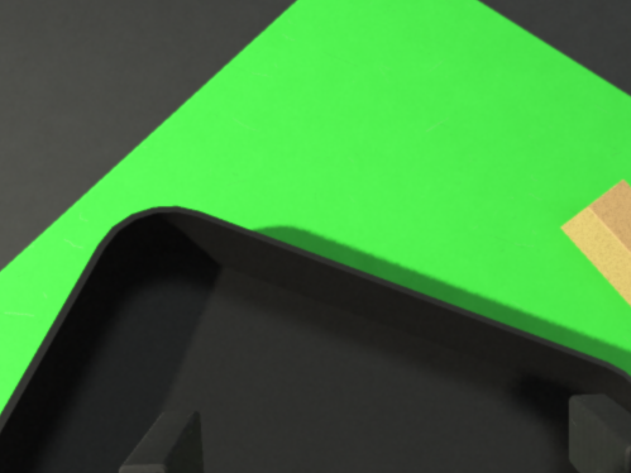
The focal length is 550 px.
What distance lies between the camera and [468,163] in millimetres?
378

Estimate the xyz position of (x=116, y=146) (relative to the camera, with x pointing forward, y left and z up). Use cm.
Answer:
(109.5, 38.8, 17.7)

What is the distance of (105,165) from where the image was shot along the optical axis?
107.0 cm

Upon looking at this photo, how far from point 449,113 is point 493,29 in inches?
4.39

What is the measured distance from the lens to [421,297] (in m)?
0.267

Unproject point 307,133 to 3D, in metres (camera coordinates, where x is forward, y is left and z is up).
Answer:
(0.358, 0.005, 0.067)

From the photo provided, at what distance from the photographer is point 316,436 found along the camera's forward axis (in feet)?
0.884

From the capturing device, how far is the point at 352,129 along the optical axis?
0.368 meters

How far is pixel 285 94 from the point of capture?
14.52 inches

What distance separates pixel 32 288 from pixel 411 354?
0.197m

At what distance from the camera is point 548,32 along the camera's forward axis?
5.214ft

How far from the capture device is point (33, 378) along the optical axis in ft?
0.710
